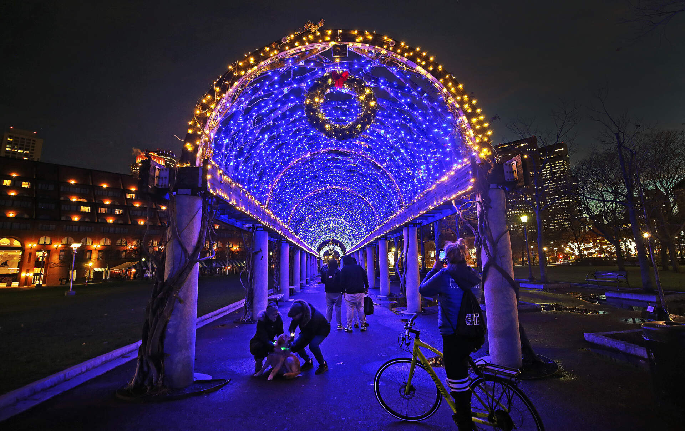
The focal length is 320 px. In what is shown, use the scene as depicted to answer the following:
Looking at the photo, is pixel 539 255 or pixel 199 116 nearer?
pixel 199 116

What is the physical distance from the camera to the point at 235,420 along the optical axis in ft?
13.0

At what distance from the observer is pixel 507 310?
220 inches

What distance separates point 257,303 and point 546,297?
46.4ft

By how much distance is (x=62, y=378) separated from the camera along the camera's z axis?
5516 millimetres

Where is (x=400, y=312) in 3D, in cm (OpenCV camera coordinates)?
(224, 373, 1213)

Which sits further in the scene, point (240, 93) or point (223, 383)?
point (240, 93)

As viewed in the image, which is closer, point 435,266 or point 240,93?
point 435,266

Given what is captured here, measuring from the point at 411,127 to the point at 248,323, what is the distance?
8455mm

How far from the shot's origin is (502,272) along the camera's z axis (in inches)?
223

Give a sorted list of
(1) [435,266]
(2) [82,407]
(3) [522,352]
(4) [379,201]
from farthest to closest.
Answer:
(4) [379,201] → (3) [522,352] → (2) [82,407] → (1) [435,266]

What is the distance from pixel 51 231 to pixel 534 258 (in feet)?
300

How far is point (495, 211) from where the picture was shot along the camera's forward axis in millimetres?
6000

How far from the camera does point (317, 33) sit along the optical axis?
6742 millimetres

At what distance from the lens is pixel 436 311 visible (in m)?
12.3

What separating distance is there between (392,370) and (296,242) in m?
18.2

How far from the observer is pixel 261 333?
5625mm

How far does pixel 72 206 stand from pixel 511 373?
72092mm

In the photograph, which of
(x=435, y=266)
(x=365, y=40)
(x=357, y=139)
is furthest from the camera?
(x=357, y=139)

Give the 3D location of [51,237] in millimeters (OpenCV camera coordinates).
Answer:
(-46772, 3552, 50656)

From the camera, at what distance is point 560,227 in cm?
4247

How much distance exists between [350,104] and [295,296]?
13.8 m

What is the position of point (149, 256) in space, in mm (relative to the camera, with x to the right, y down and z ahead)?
(-3215, 689, 5250)
